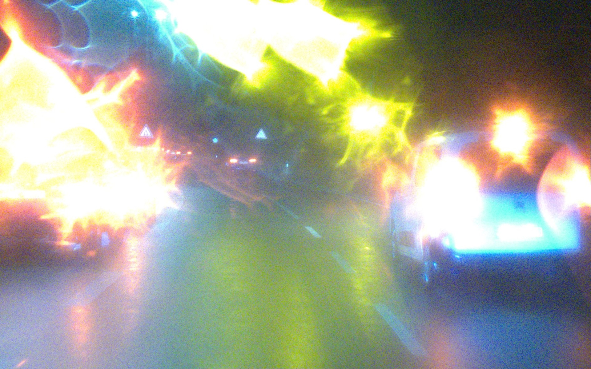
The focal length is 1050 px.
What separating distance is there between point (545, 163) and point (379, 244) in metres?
1.93

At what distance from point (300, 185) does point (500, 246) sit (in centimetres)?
6662

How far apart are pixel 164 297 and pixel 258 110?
66.0m

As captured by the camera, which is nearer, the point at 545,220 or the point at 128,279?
the point at 545,220

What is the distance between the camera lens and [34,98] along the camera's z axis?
2932 centimetres

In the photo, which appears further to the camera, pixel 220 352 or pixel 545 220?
pixel 545 220

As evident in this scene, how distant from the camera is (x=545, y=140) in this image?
1107cm

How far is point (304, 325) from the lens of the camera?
967 cm

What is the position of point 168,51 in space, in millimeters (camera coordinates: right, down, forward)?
(-6940, -7113, 58484)

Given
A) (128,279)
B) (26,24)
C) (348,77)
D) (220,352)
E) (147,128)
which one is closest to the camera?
(220,352)

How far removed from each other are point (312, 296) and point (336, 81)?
2286 inches

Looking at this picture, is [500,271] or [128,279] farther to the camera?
[128,279]

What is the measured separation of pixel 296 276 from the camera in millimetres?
13590

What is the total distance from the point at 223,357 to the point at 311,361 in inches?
26.9

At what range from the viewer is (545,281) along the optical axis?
1086cm

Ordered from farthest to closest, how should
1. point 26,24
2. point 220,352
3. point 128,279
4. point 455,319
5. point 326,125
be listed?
point 326,125 > point 26,24 > point 128,279 > point 455,319 > point 220,352

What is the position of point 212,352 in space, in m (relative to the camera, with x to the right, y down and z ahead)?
(-0.64, 1.35, 8.33)

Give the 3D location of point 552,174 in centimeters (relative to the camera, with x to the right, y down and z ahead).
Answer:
(271, -6, 1103)

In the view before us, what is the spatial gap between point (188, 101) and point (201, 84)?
1157 mm

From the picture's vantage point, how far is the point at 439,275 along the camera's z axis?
11.0 meters

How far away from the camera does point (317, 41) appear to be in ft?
128

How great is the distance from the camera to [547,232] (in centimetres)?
1092

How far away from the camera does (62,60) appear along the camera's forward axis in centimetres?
2939
